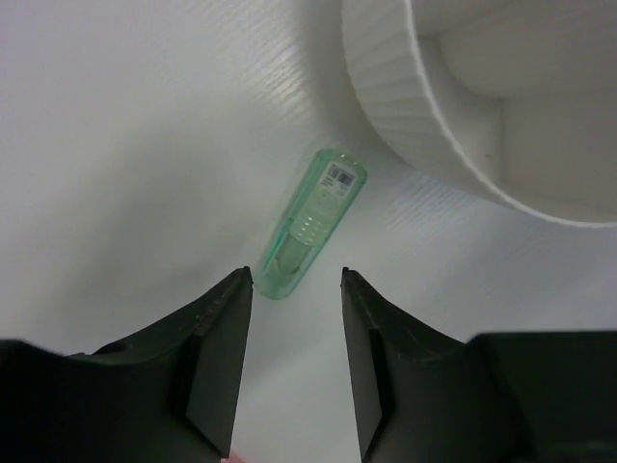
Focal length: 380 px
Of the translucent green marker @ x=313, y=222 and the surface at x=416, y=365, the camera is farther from the translucent green marker @ x=313, y=222.
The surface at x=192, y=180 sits 18.7 centimetres from the camera.
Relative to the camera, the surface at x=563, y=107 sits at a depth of 13.7 centimetres.
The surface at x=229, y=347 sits 11.4 centimetres from the camera.
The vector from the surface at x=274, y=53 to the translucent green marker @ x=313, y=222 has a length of 8.2 centimetres.
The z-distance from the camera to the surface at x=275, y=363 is 22.4 centimetres.
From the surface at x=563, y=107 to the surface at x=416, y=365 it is 13.3 centimetres.
